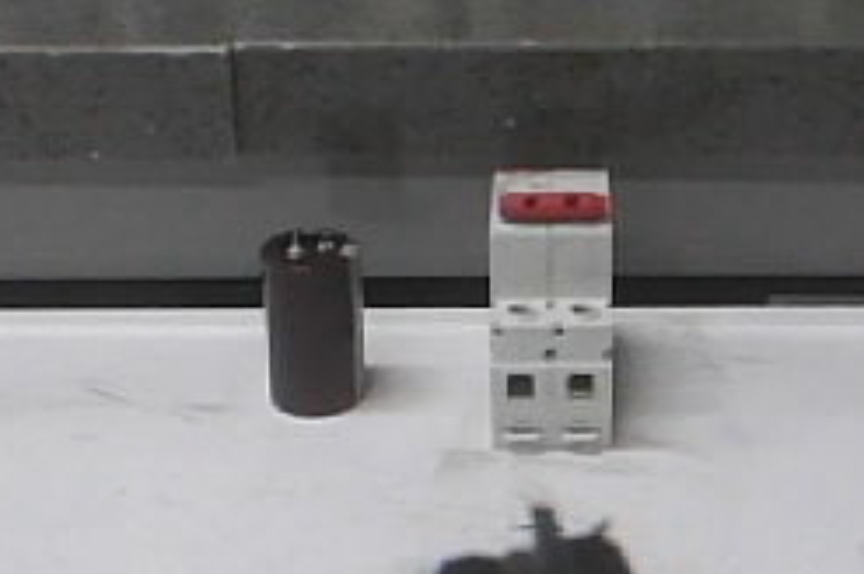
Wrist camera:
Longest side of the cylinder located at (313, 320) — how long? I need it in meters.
0.058 meters
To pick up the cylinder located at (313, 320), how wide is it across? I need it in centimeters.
2.8 centimeters
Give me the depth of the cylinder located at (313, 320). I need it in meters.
0.517 meters
